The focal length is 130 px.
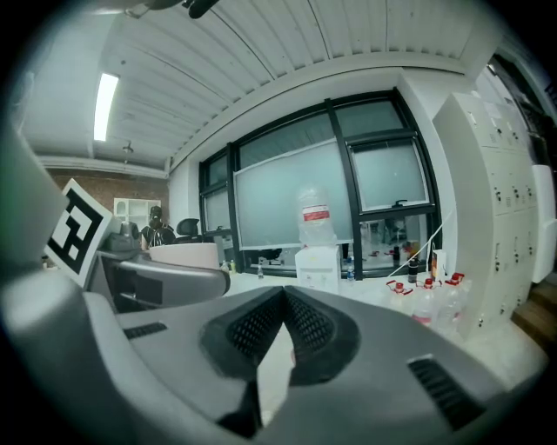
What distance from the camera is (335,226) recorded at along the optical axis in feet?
4.545

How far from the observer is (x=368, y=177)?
3.977 feet

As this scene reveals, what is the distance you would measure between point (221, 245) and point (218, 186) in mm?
1045

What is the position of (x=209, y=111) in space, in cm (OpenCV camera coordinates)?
(-110.5, -167.3, 150.5)

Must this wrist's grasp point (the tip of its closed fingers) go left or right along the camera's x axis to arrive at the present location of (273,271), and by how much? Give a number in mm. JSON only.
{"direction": "left", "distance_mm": 107}

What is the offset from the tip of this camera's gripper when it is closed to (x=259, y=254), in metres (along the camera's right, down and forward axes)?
(-0.325, 0.433, 1.805)

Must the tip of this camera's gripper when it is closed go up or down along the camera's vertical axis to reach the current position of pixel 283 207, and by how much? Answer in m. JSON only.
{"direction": "up", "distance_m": 0.233}

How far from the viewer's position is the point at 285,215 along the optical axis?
1639mm

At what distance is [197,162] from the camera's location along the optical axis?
2340mm

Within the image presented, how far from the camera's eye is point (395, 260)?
122.1 cm

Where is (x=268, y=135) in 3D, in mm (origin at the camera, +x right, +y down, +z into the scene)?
(-208, -1319, 1794)

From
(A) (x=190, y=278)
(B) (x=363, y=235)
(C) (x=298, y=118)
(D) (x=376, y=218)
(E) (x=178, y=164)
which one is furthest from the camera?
(E) (x=178, y=164)

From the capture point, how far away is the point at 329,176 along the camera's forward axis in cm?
138.8

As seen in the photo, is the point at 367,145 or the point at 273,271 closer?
the point at 367,145

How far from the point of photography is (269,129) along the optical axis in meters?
1.718

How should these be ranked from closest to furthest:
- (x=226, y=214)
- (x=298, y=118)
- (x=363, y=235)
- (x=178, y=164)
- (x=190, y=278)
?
(x=190, y=278)
(x=363, y=235)
(x=298, y=118)
(x=226, y=214)
(x=178, y=164)

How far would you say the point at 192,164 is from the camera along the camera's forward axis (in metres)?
2.251

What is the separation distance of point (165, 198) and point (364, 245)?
13.118 ft

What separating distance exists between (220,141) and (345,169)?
1974mm

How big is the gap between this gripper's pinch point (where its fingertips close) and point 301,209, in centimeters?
85.9

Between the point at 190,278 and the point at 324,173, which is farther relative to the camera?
the point at 324,173

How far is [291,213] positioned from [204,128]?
6.841 feet

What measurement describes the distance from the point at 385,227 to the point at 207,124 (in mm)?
2968

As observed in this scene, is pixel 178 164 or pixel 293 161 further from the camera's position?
pixel 178 164

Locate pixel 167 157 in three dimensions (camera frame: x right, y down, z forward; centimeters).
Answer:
(-261.2, -146.0, 227.1)

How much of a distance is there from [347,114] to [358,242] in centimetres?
158.1

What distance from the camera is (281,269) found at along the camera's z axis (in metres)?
1.741
